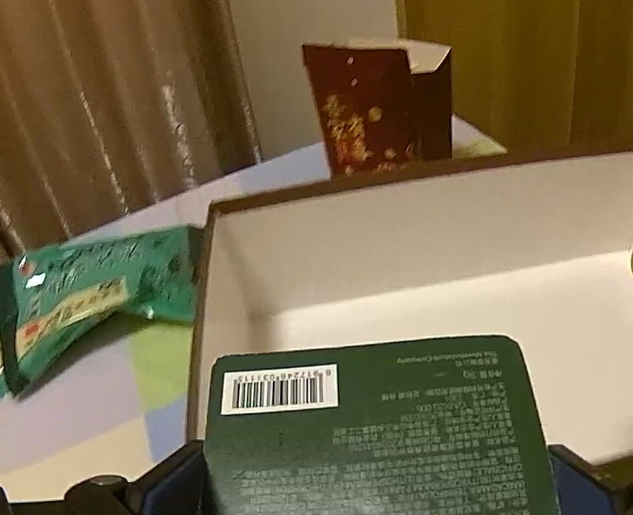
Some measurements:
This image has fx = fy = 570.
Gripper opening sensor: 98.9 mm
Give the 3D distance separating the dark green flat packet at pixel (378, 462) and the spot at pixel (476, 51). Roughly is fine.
69 cm.
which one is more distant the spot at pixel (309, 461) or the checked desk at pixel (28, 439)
The checked desk at pixel (28, 439).
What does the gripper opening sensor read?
The gripper opening sensor reads 98.9 mm.
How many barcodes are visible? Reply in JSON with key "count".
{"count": 1}
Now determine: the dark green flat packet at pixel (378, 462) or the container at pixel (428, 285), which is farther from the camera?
The container.
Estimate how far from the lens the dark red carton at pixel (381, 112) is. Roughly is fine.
49 cm.
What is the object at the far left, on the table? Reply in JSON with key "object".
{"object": "green packet"}
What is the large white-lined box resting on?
The large white-lined box is on a table with a colourful checked surface.
